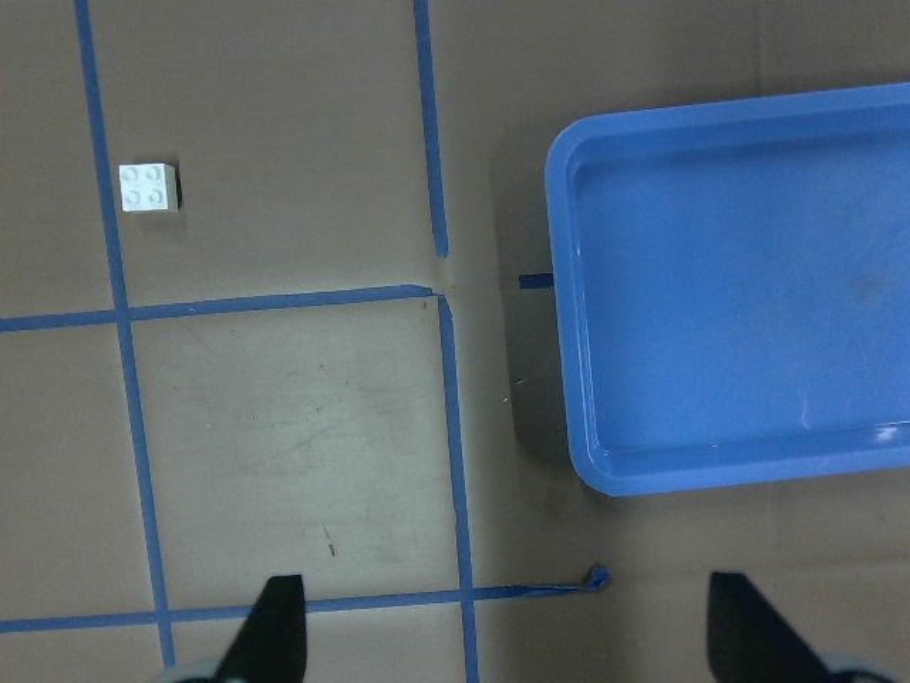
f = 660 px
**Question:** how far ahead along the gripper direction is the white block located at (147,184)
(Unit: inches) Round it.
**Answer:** ~13 in

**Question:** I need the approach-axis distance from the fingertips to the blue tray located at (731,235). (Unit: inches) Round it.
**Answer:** ~13 in

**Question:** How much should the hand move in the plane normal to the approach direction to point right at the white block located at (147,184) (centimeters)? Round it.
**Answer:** left: 24 cm and up: 14 cm

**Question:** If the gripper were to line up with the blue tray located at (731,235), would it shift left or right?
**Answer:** right

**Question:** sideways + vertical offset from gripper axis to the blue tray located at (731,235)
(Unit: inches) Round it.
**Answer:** right: 7 in and up: 4 in

